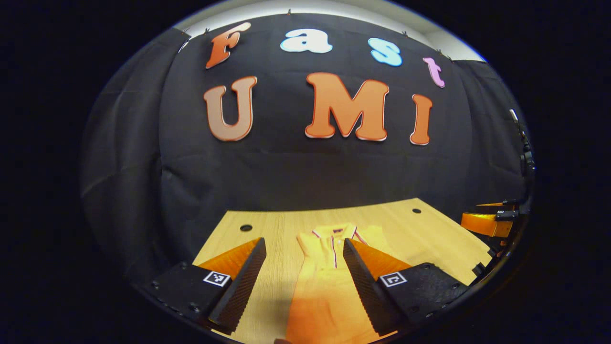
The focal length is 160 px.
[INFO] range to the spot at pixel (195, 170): 56.3 centimetres
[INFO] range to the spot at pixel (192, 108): 47.5 centimetres
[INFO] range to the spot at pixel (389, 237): 43.6 centimetres
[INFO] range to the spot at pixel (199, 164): 55.8 centimetres
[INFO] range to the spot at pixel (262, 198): 64.7 centimetres
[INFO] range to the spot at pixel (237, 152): 56.3 centimetres
